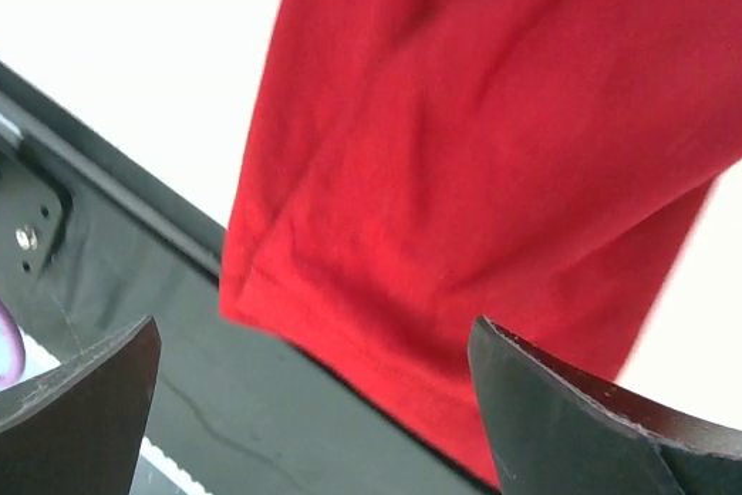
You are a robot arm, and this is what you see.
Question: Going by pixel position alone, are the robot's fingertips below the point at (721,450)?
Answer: no

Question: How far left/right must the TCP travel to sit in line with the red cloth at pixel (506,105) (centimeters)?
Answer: right 7.5

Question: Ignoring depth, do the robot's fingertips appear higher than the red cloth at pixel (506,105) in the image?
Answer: no

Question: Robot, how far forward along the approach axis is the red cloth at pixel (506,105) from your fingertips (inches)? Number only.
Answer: 4.0

